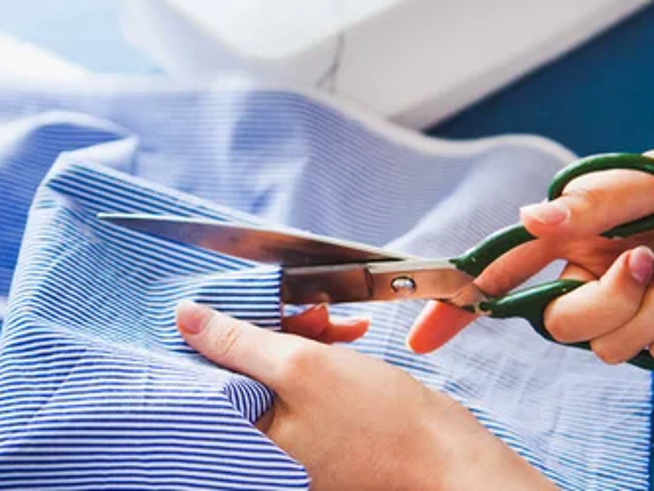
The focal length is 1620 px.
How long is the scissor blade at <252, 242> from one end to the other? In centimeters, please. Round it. 10 cm
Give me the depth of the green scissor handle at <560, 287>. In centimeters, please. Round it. 53 cm
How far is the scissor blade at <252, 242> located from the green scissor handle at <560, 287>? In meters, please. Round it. 0.10 m
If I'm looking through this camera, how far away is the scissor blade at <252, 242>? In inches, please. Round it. 21 in
